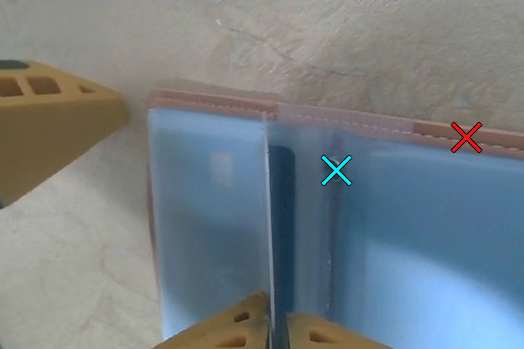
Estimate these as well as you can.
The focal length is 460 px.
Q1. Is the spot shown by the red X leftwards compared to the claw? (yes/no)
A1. no

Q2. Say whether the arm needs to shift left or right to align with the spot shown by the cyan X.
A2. right

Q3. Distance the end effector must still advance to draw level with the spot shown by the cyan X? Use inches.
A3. 2

